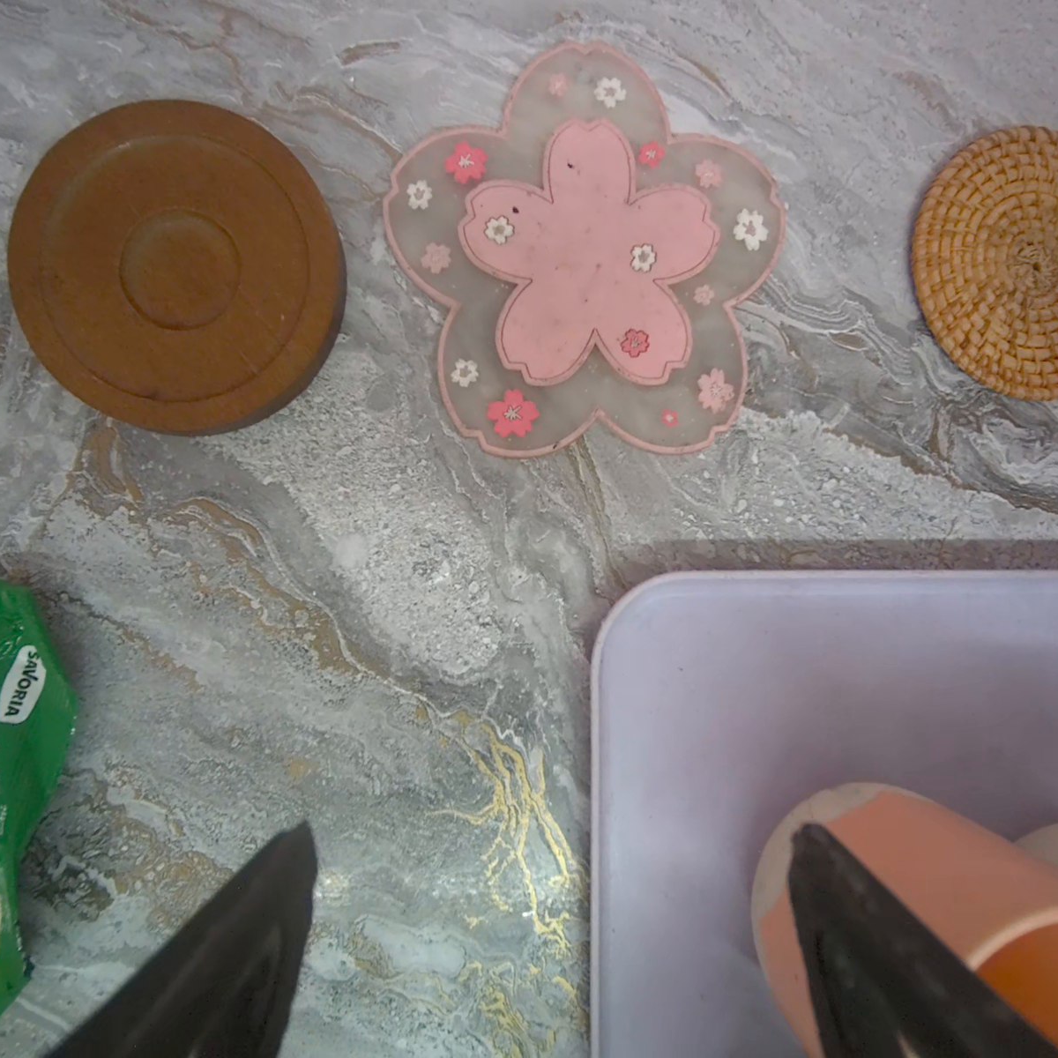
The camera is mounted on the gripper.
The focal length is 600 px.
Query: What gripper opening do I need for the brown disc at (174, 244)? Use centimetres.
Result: 11.0 cm
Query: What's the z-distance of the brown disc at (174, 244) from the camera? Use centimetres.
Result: 21.0 cm
